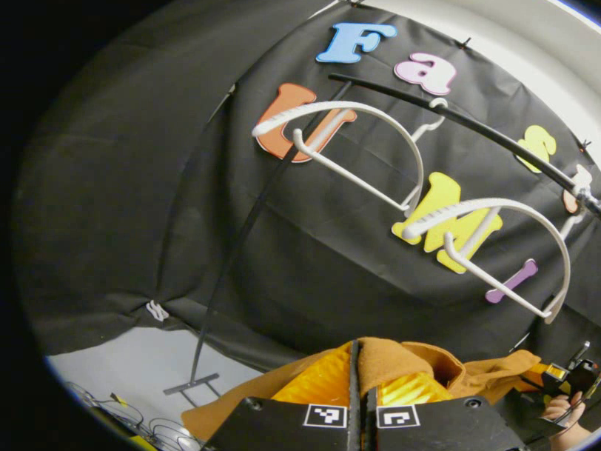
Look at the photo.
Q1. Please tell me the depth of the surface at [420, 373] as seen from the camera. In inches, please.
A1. 3 in

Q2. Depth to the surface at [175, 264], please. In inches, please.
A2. 37 in

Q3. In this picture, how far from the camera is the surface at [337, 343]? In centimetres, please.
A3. 81 cm

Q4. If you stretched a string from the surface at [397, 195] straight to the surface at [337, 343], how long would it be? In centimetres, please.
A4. 66 cm

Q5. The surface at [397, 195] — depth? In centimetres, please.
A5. 68 cm

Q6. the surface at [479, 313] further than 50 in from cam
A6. no

